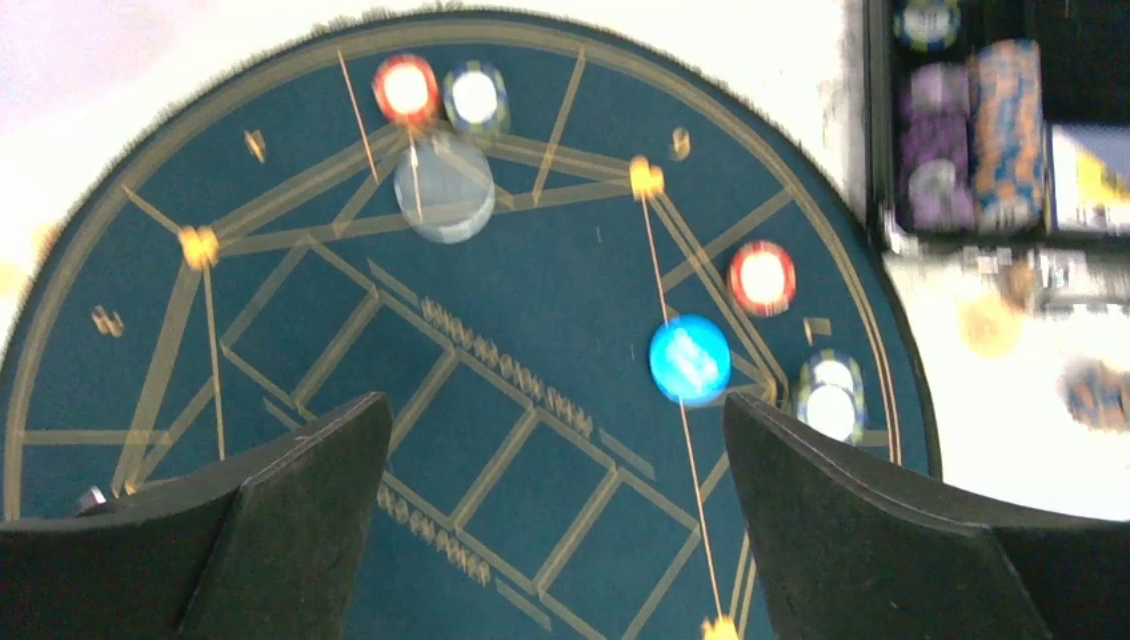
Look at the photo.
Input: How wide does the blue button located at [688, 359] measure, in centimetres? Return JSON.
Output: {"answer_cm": 5.1}
